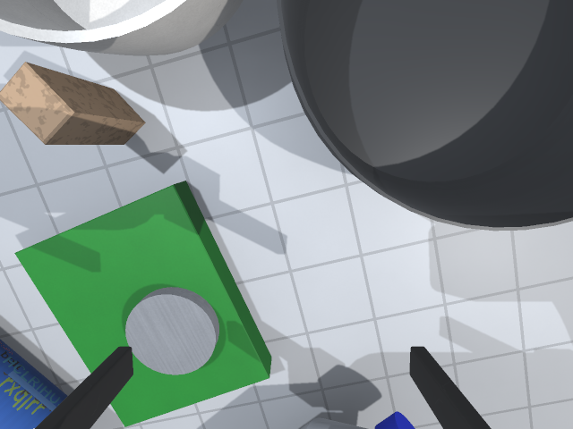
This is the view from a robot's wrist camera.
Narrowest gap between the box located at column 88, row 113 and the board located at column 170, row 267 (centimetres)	2.8 cm
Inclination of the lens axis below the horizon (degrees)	77 degrees
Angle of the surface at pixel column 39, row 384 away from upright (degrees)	23 degrees
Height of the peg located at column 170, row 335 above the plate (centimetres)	0.8 cm
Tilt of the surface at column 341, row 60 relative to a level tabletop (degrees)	0 degrees
